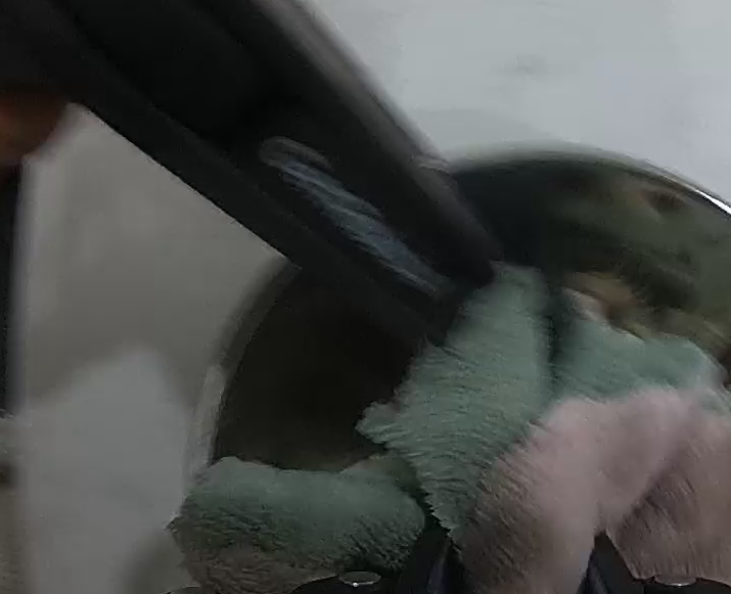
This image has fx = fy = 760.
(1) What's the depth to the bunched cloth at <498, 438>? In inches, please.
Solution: Approximately 4.7 in.
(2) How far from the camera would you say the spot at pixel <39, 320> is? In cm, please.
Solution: Approximately 31.8 cm.
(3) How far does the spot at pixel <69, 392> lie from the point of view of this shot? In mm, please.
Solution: Approximately 301 mm.
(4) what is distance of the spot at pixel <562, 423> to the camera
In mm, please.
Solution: Approximately 117 mm.
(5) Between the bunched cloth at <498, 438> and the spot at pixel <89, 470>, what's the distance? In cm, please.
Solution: Approximately 21.9 cm.
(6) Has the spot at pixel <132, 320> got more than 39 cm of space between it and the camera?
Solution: Nope.
